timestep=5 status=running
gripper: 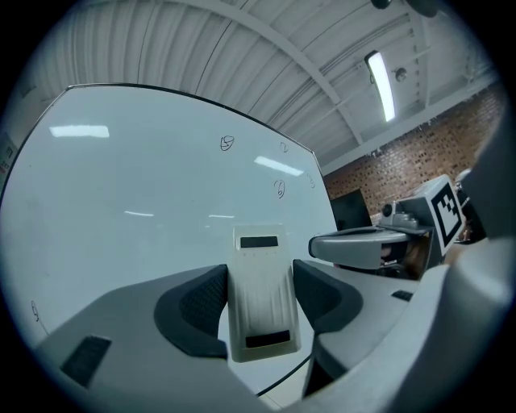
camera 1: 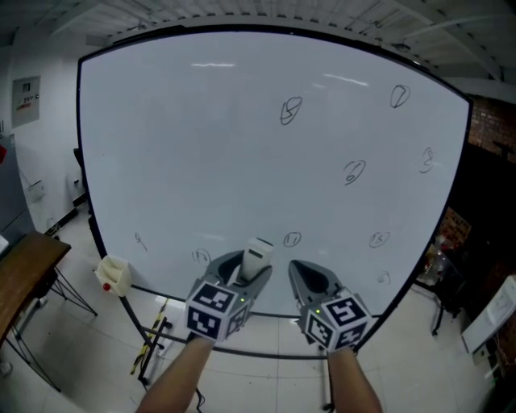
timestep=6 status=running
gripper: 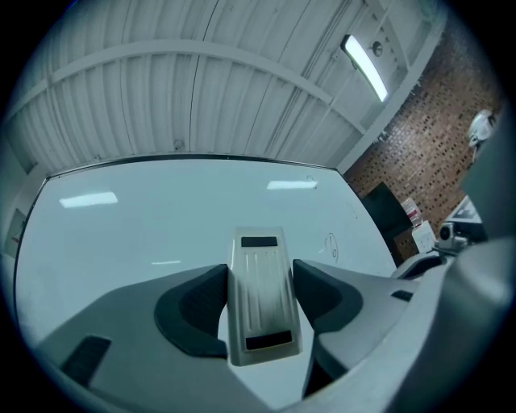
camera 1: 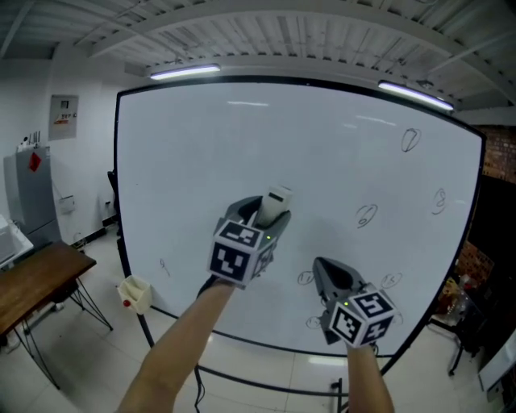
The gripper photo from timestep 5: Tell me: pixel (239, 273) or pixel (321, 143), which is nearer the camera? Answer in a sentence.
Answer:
The nearer one is pixel (239, 273).
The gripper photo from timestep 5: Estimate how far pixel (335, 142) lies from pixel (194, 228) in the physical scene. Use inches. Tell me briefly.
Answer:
Estimated: 113.1 in.
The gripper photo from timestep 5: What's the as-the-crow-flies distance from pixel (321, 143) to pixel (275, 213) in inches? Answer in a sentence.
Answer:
It comes to 99.0 in.
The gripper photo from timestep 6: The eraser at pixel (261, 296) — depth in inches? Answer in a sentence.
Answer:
Its depth is about 2.9 in.
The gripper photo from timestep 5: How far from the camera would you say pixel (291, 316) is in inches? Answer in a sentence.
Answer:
That's 2.7 in.
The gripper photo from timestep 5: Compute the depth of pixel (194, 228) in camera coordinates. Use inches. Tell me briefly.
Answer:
Approximately 7.8 in.
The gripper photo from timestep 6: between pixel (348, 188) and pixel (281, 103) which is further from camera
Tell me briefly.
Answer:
Pixel (281, 103), I'd say.
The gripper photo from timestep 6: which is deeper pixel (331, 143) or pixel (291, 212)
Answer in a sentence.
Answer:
It's pixel (331, 143).
